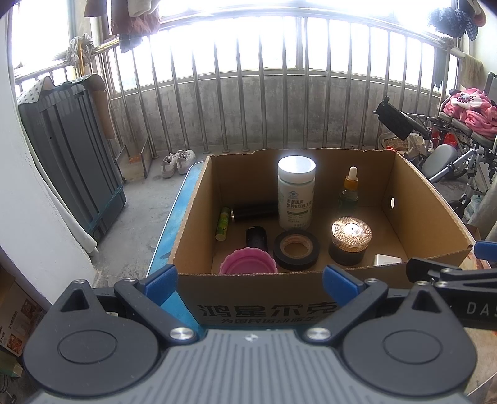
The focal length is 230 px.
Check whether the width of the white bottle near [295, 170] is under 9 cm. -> Yes
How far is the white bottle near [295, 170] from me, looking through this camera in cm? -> I'd say 30.1 cm.
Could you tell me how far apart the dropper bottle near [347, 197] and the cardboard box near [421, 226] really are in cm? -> About 12.6 cm apart.
